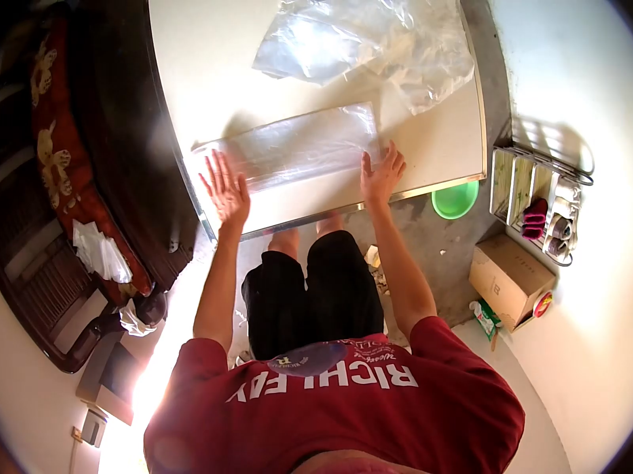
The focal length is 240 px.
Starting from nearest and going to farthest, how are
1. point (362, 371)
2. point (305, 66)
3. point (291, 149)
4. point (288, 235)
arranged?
point (362, 371) < point (305, 66) < point (291, 149) < point (288, 235)

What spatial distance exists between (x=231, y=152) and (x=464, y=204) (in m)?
1.231

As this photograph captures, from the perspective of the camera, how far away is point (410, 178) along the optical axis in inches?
22.68

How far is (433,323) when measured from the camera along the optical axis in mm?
318

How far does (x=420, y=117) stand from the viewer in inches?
19.28

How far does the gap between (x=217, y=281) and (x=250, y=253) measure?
0.812m

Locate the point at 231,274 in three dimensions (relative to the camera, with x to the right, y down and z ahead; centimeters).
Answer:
(-16.9, 7.4, 45.7)

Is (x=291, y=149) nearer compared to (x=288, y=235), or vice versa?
(x=291, y=149)

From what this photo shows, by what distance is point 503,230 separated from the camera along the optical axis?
1.319 metres

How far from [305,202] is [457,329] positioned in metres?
1.756

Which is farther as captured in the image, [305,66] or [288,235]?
[288,235]

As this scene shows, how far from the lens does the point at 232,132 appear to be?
0.477 m

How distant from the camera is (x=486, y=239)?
1.413 m

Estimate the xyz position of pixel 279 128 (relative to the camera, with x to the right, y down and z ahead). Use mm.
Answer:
(-81, -237, 486)

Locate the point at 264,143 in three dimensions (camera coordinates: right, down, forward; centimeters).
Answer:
(-11.6, -20.6, 49.9)

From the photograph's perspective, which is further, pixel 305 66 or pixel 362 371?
pixel 305 66

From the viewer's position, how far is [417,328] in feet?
1.099

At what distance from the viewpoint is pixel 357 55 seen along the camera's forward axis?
40.7 centimetres

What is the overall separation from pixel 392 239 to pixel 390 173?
14.1cm

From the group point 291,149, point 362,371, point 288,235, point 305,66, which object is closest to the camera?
point 362,371

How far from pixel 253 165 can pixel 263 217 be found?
13.1 centimetres

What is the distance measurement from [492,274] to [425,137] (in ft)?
4.049

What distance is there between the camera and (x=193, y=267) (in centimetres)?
123.1
